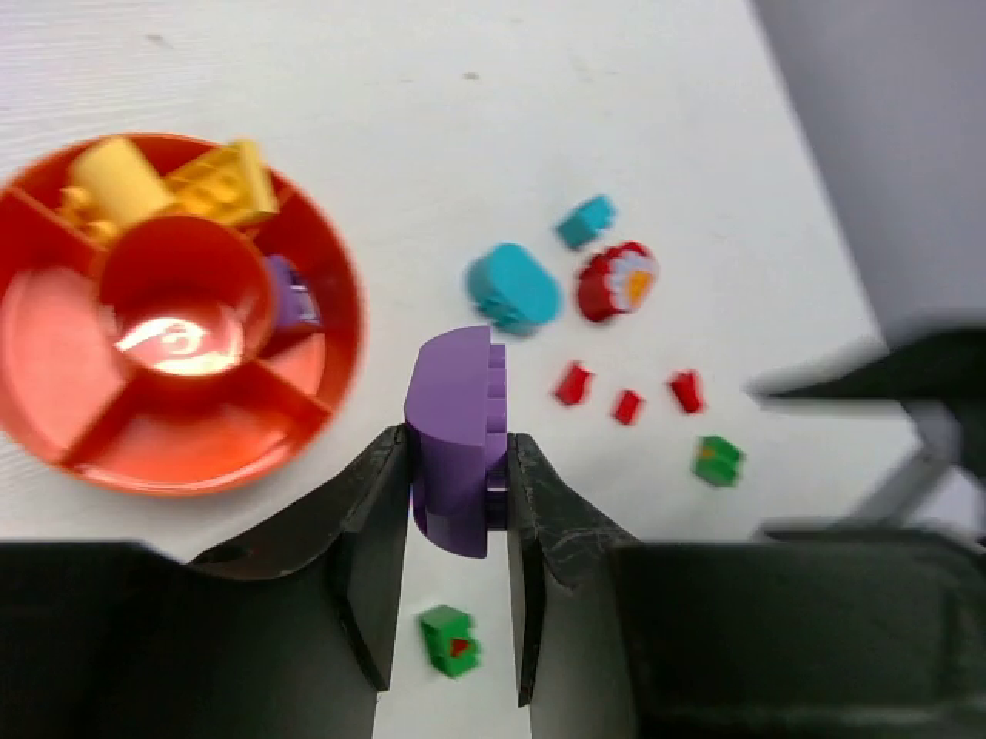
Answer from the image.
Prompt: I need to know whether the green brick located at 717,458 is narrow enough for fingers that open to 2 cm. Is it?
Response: no

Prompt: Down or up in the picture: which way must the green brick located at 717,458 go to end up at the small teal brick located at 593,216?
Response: up

